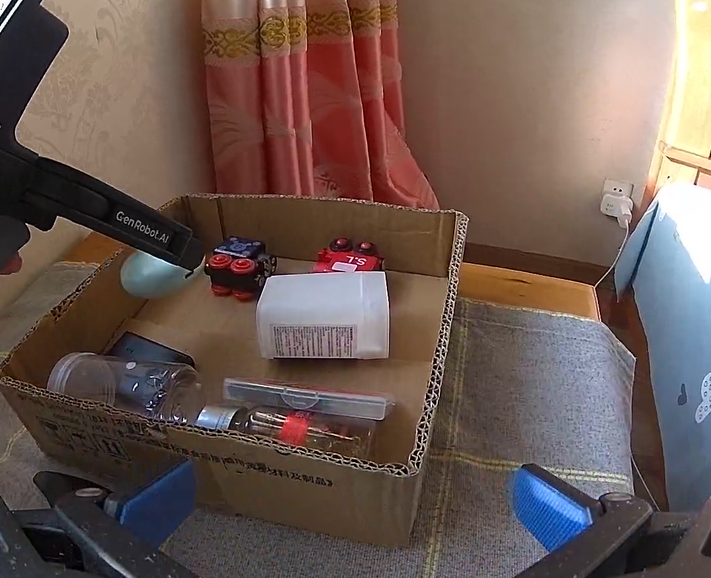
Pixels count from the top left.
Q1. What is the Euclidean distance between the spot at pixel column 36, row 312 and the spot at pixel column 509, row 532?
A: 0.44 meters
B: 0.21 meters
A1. A

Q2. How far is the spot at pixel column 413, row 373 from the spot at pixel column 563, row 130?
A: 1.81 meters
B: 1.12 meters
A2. B

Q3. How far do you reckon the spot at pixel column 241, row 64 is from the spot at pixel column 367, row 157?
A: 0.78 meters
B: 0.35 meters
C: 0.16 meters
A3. B

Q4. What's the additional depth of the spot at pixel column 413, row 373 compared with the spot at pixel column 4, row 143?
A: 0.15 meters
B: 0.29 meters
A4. A

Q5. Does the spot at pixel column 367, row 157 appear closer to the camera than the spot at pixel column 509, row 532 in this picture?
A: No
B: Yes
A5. A

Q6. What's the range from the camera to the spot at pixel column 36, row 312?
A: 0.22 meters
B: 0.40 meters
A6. B

